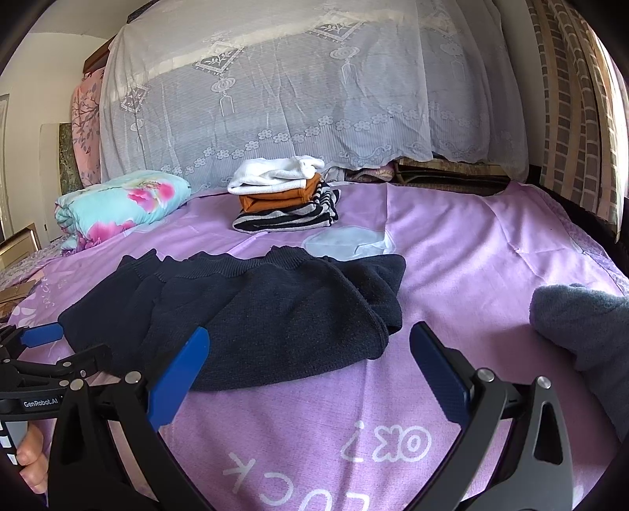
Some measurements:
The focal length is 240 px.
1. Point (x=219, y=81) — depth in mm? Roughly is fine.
about 678 mm
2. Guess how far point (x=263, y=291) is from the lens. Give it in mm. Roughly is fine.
about 228 mm
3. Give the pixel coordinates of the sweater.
(x=244, y=311)
